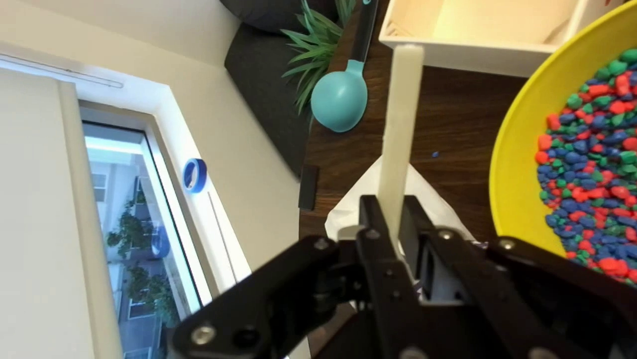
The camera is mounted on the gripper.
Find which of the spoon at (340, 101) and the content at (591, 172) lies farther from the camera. spoon
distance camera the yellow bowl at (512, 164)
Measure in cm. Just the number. 21.2
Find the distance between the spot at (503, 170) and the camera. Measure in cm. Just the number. 21.0
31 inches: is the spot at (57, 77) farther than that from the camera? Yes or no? yes
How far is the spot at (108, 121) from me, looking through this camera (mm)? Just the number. 1205
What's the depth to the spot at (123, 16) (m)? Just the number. 1.204
